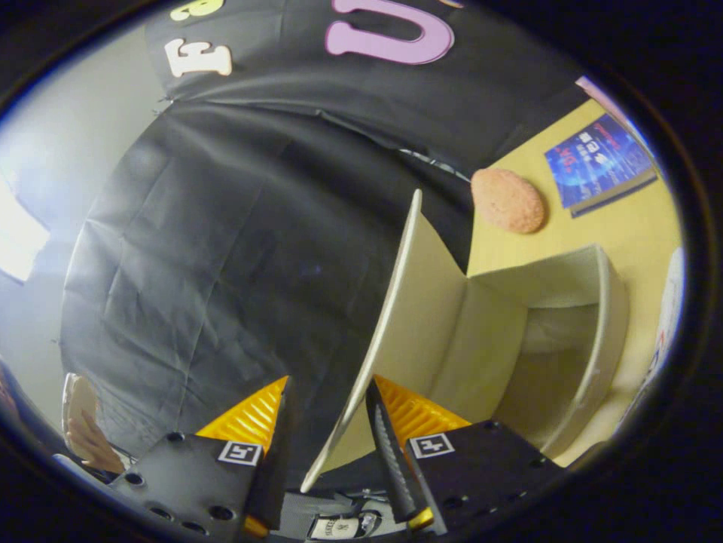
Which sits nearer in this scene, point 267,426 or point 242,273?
point 267,426

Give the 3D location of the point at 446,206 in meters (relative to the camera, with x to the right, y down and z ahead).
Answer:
(0.277, -0.237, 0.732)

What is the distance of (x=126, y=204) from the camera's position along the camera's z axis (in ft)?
1.69

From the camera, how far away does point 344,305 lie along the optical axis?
65.4cm

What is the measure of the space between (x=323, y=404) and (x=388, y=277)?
456 millimetres

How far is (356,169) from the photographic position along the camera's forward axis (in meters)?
0.70

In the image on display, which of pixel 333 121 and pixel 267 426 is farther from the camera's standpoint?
pixel 333 121

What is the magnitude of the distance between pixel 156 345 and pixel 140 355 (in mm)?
86

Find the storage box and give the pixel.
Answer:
(605, 332)

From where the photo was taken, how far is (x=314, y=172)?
2.257ft

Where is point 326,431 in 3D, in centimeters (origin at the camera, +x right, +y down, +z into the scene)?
(-8.6, 54.2, 58.4)

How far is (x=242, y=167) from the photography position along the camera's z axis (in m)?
0.64

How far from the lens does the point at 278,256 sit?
2.057 ft

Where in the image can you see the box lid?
(398, 317)

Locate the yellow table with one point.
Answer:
[632, 226]

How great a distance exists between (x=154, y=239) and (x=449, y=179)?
955 mm

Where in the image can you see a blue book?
(602,162)

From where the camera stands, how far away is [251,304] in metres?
0.59

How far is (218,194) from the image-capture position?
0.61 meters

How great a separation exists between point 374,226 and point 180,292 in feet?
1.93
